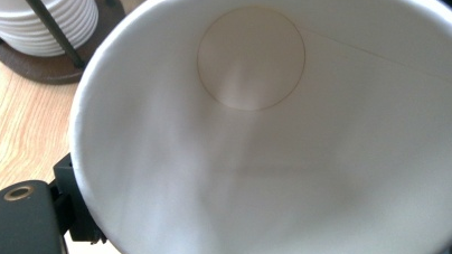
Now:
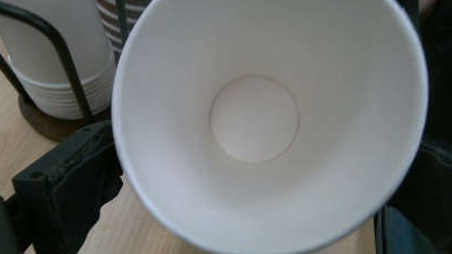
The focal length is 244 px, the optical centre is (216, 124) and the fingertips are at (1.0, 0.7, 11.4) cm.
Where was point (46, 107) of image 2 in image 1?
[19, 45]
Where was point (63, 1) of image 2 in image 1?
out of view
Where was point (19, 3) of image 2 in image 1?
out of view
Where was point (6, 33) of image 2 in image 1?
out of view
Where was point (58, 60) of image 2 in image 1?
out of view
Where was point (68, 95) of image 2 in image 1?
[37, 25]
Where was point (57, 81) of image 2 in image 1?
[17, 7]
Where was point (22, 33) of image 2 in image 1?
out of view
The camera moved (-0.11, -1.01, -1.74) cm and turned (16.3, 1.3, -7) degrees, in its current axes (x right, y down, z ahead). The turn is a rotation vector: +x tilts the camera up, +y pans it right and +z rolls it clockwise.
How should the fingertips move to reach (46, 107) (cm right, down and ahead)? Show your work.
Match in image 1: (19, 45)
Lens distortion: small
With the camera's turn undone = (19, 45) rotated by (-16.3, -1.3, 7) degrees = (29, 94)
Disparity in x = 29 − 46 = -17 px
Pixels from centre = 29 − 216 = -187 px
Depth = (focal length × move right − pixels from centre × move ahead) / disparity = (244 × (-0.11) − (-187) × (-1.74)) / (-17) = (-26.84 − 325.38) / (-17) = -352.22 / (-17) = 20.7 cm
Right of the camera ≈ -14.6 cm
Down from the camera ≈ -1.4 cm
From the fingertips = (right, down, depth) − fingertips = (-14.6, -1.4, 20.7) − (1.0, 0.7, 11.4) = (-15.6, -2.1, 9.3) cm
Would closing now pinch that exact spot? no
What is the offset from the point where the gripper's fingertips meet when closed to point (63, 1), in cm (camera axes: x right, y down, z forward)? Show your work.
Match in image 1: out of view, so can't triangulate
Estimated depth ≈ 14.2 cm
Right of the camera = (x − centre x) × depth / focal length = (63 − 216) × 14.2 / 244 = -8.9 cm
Down from the camera = (y − centre y) × depth / focal length = (1 − 124) × 14.2 / 244 = -7.2 cm
From the fingertips = (right, down, depth) − fingertips = (-8.9, -7.2, 14.2) − (1.0, 0.7, 11.4) = (-9.9, -7.9, 2.8) cm
Would closing now pinch that exact spot? no
